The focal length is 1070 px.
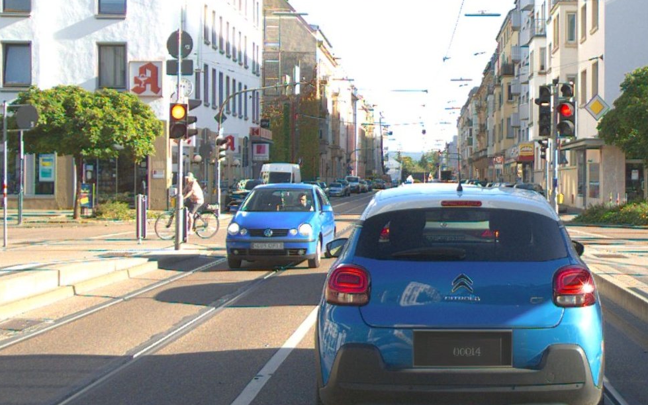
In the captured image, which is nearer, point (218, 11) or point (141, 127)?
point (141, 127)

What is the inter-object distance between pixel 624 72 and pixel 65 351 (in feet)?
137

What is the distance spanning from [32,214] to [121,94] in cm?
691

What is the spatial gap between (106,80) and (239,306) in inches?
1532

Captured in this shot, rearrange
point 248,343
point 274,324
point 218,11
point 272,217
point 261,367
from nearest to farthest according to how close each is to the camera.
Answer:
point 261,367 → point 248,343 → point 274,324 → point 272,217 → point 218,11

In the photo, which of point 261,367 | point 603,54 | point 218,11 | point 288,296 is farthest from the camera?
point 218,11

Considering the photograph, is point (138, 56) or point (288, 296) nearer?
point (288, 296)

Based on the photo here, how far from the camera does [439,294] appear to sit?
5857 millimetres

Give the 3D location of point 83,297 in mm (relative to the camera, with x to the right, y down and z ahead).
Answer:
(-3122, 1181, 14550)

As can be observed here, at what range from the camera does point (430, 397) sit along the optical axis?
226 inches

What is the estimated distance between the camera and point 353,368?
588 cm

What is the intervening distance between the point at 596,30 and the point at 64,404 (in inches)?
1798

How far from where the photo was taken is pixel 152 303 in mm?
13979

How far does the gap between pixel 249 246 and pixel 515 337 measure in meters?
13.4

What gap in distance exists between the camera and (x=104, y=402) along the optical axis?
7.73 meters

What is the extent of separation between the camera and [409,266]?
5.92 metres

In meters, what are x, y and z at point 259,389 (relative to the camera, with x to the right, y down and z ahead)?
(-0.46, 1.30, 7.95)

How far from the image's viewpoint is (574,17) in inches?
2226

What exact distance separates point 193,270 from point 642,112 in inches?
944

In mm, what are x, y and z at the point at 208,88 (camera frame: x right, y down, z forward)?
(-6182, -5905, 59189)

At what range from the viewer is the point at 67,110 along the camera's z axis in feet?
138

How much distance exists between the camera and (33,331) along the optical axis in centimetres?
1158

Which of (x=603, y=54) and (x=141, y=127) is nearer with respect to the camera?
(x=141, y=127)
